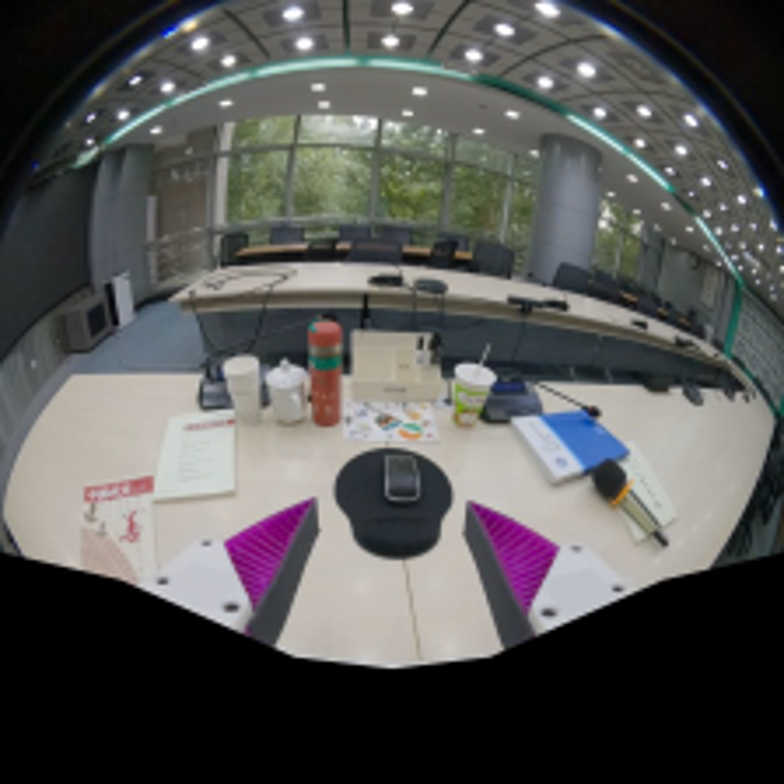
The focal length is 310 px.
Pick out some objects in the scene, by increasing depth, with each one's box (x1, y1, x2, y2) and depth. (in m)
1. black mouse pad: [336, 448, 452, 560], 0.444 m
2. black microphone: [592, 458, 668, 546], 0.487 m
3. white paper document: [154, 410, 234, 500], 0.531 m
4. red thermos bottle: [308, 322, 343, 427], 0.555 m
5. white paper cup: [224, 354, 259, 399], 0.561 m
6. white ceramic teapot: [266, 357, 308, 424], 0.598 m
7. white paper cup: [231, 388, 262, 427], 0.604 m
8. green and white cup: [452, 364, 497, 427], 0.621 m
9. blue and white book: [511, 410, 630, 483], 0.636 m
10. colorful sticker sheet: [343, 402, 438, 444], 0.685 m

